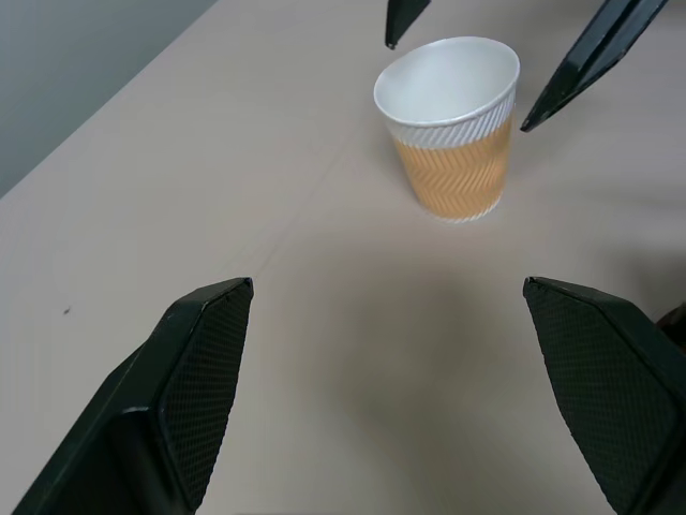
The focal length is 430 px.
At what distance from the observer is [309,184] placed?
32.6cm

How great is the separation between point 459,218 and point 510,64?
0.091m

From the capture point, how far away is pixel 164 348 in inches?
2.63

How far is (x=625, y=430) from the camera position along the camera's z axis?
67mm

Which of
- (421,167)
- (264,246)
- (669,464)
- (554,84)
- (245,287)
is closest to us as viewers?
(669,464)

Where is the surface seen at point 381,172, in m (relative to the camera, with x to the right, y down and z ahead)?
(0.027, -0.064, 0.308)

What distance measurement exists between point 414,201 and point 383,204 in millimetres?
21

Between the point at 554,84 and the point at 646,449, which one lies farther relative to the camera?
the point at 554,84

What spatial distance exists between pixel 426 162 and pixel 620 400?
174 mm

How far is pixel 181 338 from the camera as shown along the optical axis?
0.223 ft

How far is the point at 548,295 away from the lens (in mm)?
93

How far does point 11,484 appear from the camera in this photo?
255 millimetres

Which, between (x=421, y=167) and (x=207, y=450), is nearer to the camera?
(x=207, y=450)

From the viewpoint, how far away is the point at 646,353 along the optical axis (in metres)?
0.065

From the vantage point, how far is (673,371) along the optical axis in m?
0.061

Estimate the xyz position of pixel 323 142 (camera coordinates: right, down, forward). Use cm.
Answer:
(-1.7, -9.7, 34.9)

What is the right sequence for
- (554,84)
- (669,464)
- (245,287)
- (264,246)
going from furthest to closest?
(264,246)
(554,84)
(245,287)
(669,464)

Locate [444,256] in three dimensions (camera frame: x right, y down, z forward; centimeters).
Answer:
(6.0, -0.2, 25.2)

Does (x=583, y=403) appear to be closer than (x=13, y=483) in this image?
Yes

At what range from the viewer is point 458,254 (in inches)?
9.82

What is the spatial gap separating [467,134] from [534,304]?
125 mm

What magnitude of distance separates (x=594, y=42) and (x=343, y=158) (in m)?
0.207

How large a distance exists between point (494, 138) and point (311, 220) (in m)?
0.138
